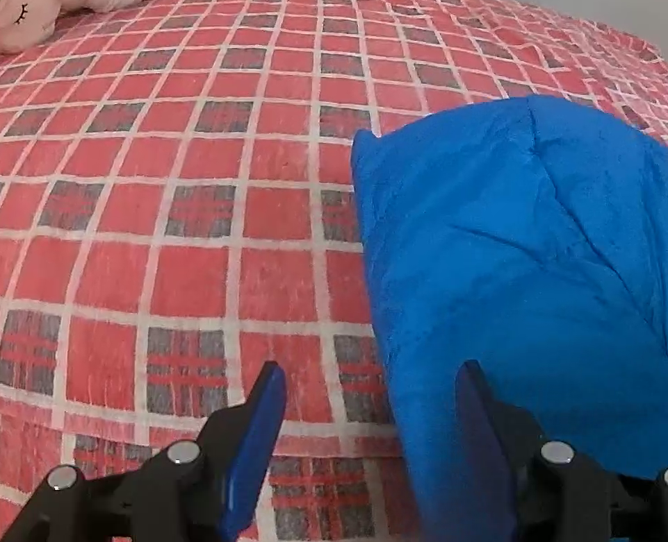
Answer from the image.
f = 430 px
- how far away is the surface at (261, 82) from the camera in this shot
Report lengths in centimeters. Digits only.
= 34.3
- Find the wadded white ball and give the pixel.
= not in the image
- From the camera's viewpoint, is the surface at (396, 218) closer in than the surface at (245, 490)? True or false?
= false
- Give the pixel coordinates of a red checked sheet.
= (128, 230)
